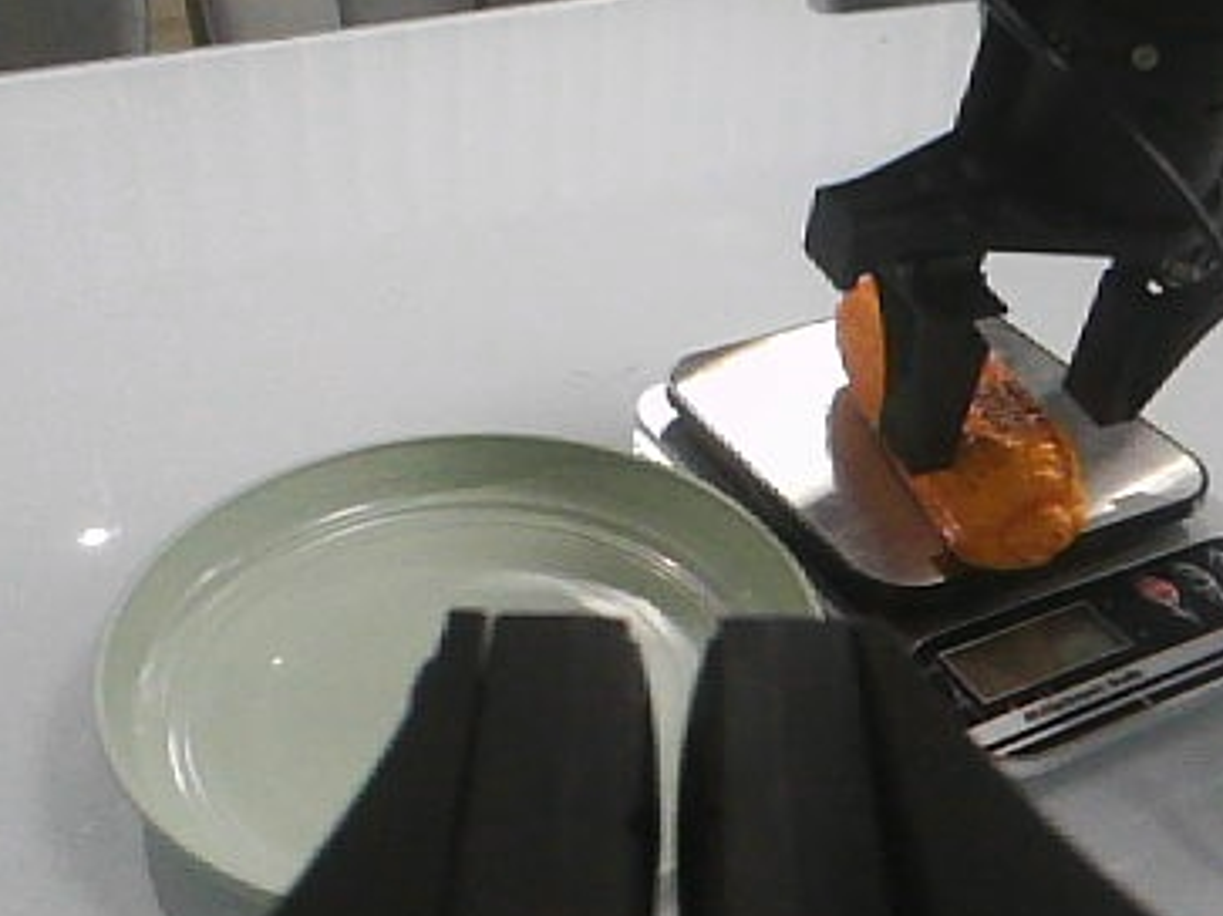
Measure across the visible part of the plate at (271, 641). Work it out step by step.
True size: about 19.5 cm
Opposite edges: (102, 723), (790, 557)
Size in the image = sqrt((790 - 102)^2 + (723 - 557)^2) = 708 px
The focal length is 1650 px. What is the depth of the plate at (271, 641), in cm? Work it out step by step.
Depth = focal length * true size / size in the image = 1650 * 19.5 / 708 = 45.4 cm
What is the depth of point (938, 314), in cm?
43.2
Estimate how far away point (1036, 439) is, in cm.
46.9
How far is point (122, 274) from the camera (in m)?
0.68
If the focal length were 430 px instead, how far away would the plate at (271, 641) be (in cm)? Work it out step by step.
Depth = focal length * true size / size in the image = 430 * 19.5 / 708 = 11.8 cm
